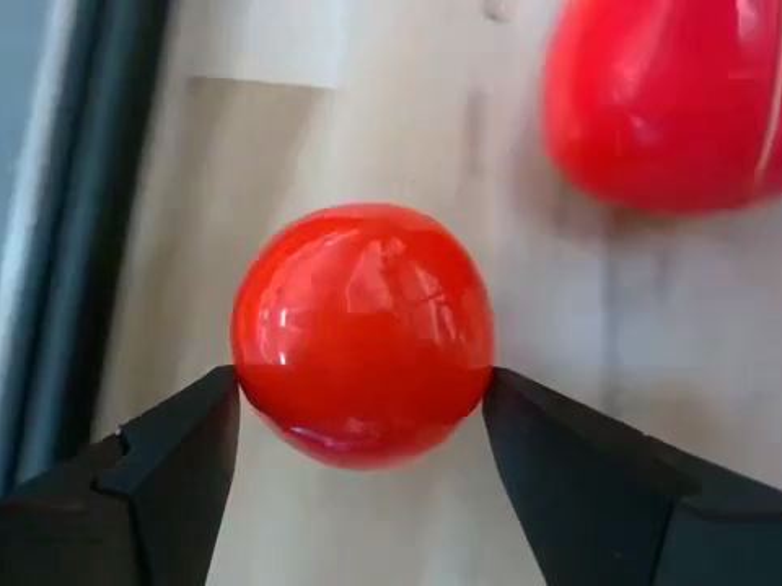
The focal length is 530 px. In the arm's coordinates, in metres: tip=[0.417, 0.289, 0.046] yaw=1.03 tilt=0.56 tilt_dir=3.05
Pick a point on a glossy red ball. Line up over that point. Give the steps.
Glossy red ball: pixel (359, 326)
Spot straight below the gripper: (364, 390)
Offset right in the picture ≈ 0.003 m
Offset up in the picture ≈ 0.011 m
Picture right, in the arm's axes = (cos(yaw), sin(yaw)) = (cos(1.03), sin(1.03)) = (0.515, 0.857)
Picture up, in the arm's axes = (-sin(yaw), cos(yaw)) = (-0.857, 0.515)
Move = offset right * picture right + offset up * picture up = 0.003 * (0.515, 0.857) + 0.011 * (-0.857, 0.515) = (-0.008, 0.008) m
New position = tip + move = (0.417, 0.289) + (-0.008, 0.008) = (0.409, 0.297) m
Distance to move = sqrt((-0.008)^2 + 0.008^2) = 0.011 m
Already lined up (within 0.02 m)? 0.011 < 0.02, so yes
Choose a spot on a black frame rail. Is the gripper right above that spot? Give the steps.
Black frame rail: pixel (92, 194)
Spot straight below the gripper: (364, 390)
Offset right in the picture ≈ -0.076 m
Offset up in the picture ≈ 0.052 m
Picture right, in the arm's axes = (cos(yaw), sin(yaw)) = (cos(1.03), sin(1.03)) = (0.515, 0.857)
Picture up, in the arm's axes = (-sin(yaw), cos(yaw)) = (-0.857, 0.515)
Move = offset right * picture right + offset up * picture up = -0.076 * (0.515, 0.857) + 0.052 * (-0.857, 0.515) = (-0.084, -0.038) m
New position = tip + move = (0.417, 0.289) + (-0.084, -0.038) = (0.333, 0.251) m
Distance to move = sqrt((-0.084)^2 + (-0.038)^2) = 0.092 m
Lined up (within 0.02 m)? 0.092 >= 0.02, so no
